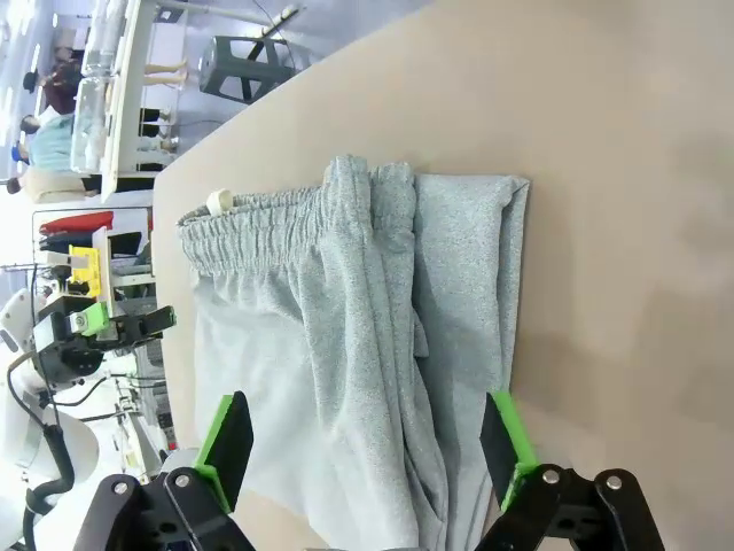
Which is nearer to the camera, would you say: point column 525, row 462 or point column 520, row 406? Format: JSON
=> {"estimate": "point column 525, row 462"}
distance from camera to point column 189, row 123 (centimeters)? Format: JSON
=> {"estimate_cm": 321.4}
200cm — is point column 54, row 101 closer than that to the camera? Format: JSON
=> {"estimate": false}
